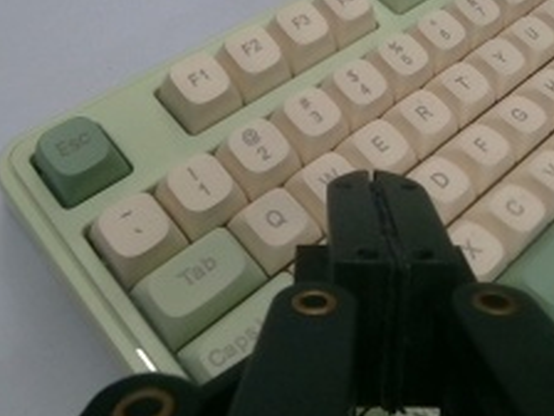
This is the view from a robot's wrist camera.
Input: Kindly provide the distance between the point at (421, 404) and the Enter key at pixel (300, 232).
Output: no Enter key in view
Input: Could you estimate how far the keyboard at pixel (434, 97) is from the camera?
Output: about 0.159 meters
